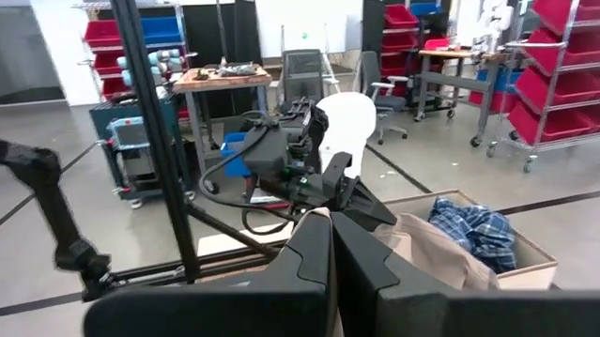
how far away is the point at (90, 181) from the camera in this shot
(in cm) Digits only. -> 319.7
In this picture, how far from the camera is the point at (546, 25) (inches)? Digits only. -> 100.1
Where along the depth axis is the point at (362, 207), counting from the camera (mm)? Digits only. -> 416
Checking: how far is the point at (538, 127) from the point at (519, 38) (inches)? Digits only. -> 35.0
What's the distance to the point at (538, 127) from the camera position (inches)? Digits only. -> 108.2
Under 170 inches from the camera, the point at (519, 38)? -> Yes.
